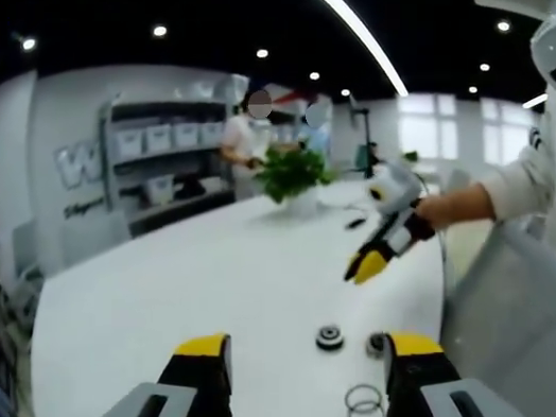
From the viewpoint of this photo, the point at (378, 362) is 0.23 metres away.
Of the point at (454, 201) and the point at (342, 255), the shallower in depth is the point at (454, 201).
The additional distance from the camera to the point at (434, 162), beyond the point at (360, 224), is 3.27 metres.
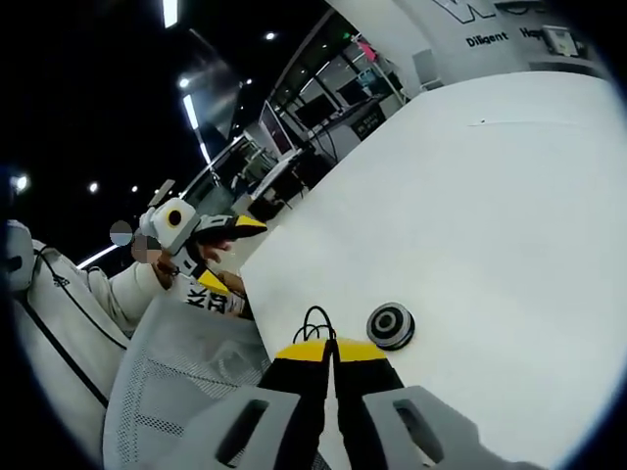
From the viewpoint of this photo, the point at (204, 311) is 0.30 metres away.
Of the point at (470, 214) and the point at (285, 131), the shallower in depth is the point at (470, 214).
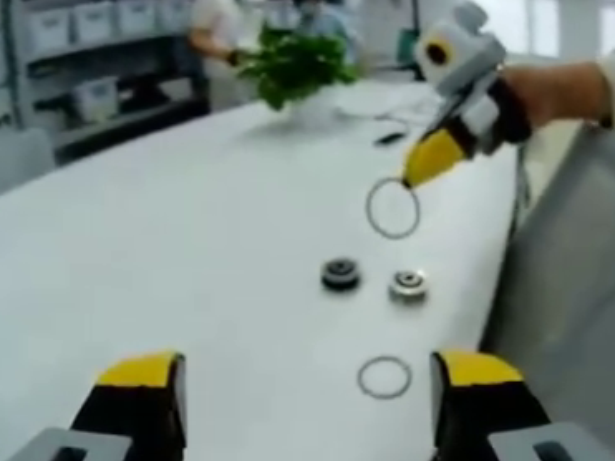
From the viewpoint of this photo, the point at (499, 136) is 0.29 metres away.
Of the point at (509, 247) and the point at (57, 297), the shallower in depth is the point at (57, 297).
